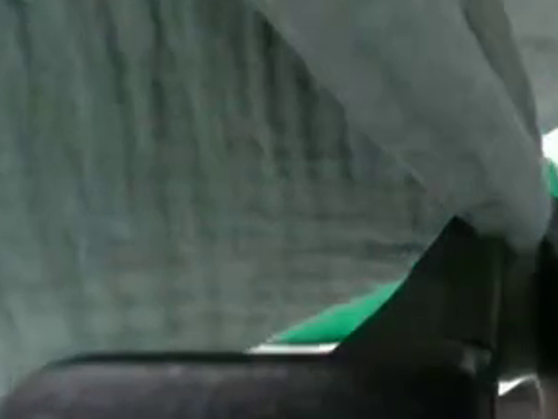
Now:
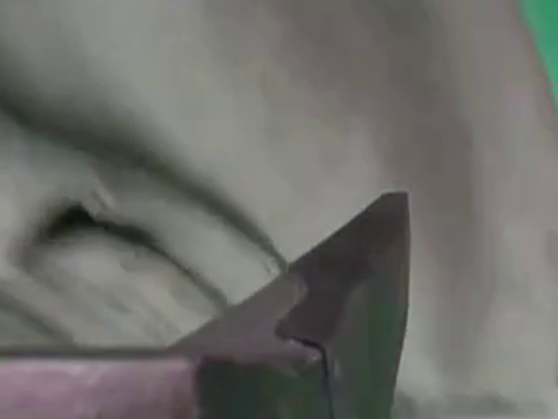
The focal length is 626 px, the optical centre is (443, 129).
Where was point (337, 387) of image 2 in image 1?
on the gripper
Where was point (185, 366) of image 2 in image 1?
on the gripper
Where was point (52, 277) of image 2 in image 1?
out of view
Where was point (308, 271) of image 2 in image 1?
on the gripper
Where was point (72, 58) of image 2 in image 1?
out of view
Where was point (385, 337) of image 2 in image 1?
on the gripper
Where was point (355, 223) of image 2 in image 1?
on the gripper
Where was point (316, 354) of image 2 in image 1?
on the gripper
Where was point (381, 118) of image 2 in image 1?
out of view
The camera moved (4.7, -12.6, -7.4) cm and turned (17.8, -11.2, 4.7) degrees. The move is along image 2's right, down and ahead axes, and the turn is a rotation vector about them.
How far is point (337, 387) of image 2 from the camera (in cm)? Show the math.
Same point in image 1: it moves with the camera, so can't triangulate
Depth by eye ≈ 6.1 cm
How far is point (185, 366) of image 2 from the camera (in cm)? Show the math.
Same point in image 1: it moves with the camera, so can't triangulate
Depth by eye ≈ 3.4 cm
